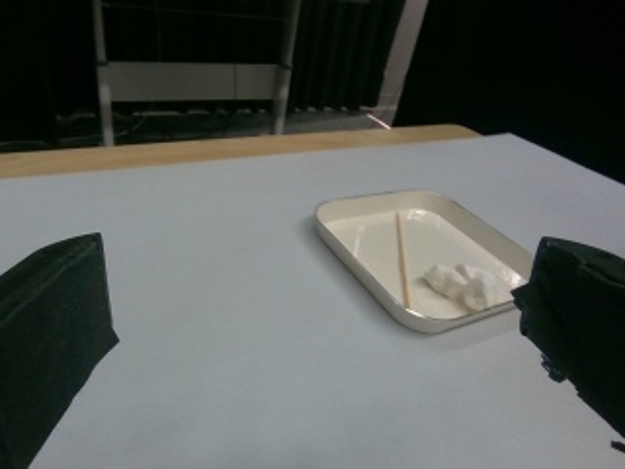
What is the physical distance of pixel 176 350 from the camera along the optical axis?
0.234 metres

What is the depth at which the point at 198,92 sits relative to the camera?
5.514ft

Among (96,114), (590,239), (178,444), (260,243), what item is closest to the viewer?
(178,444)

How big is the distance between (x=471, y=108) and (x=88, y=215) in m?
1.182

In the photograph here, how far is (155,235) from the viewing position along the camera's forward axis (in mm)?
316

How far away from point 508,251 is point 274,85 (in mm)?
1617

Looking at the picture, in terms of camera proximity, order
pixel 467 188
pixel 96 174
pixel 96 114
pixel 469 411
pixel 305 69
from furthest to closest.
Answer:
1. pixel 305 69
2. pixel 96 114
3. pixel 467 188
4. pixel 96 174
5. pixel 469 411

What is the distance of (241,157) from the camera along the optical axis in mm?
497

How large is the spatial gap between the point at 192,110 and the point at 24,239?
1979mm

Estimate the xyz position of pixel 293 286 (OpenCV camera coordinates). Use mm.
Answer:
(-14, 36, 298)

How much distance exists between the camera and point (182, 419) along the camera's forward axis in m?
0.201

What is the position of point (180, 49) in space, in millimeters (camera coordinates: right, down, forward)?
(-572, -800, 1787)

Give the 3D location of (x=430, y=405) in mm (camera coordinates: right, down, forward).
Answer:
(64, 94, 237)

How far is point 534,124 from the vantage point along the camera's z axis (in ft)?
3.492

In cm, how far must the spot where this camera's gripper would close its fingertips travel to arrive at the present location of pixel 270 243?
22.4

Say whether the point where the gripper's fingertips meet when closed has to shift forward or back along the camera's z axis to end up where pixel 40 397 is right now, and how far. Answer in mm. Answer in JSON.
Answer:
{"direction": "back", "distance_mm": 52}

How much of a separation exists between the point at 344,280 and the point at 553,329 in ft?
0.766

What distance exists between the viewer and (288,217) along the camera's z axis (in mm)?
372

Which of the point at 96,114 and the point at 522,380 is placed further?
the point at 96,114

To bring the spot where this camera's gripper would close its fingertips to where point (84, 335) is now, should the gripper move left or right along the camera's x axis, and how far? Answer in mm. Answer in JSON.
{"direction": "left", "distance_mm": 41}

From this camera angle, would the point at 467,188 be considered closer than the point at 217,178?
No

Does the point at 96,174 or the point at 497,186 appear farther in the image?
the point at 497,186

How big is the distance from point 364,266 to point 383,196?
11.8 centimetres

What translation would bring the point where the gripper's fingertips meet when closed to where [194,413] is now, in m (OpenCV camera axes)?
(-0.058, 0.081, 0.091)

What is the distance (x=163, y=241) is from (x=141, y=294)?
59 mm

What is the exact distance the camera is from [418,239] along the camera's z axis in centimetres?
37.8

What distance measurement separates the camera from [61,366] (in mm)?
67
